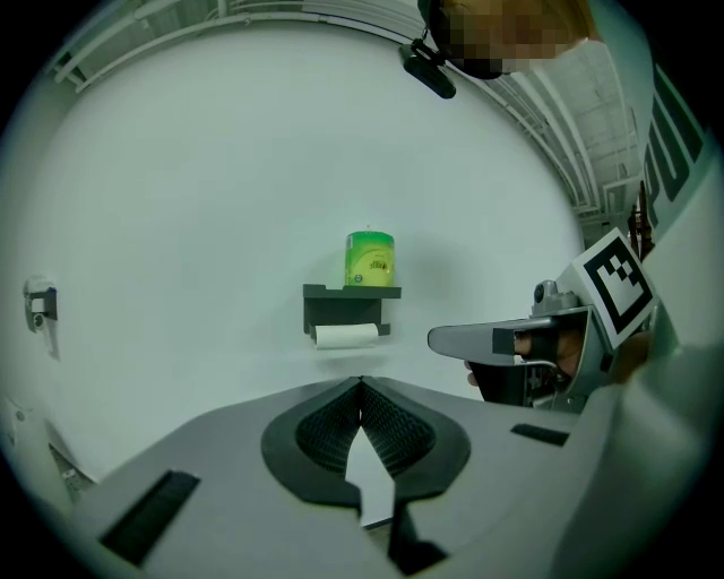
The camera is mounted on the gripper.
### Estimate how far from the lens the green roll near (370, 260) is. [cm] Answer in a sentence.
From where the picture was taken, the green roll near (370, 260) is about 27.7 cm away.

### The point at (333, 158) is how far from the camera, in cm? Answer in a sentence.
Looking through the camera, the point at (333, 158) is about 34.8 cm away.

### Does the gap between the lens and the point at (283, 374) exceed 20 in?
no

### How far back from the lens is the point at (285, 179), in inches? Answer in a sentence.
From the viewpoint of this photo, the point at (285, 179) is 12.4 in away.

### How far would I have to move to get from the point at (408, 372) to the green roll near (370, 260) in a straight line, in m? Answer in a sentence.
The green roll near (370, 260) lies at a distance from the point at (408, 372) of about 0.304 m.

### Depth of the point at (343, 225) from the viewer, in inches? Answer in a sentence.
The distance between the lens and the point at (343, 225) is 13.9 in.

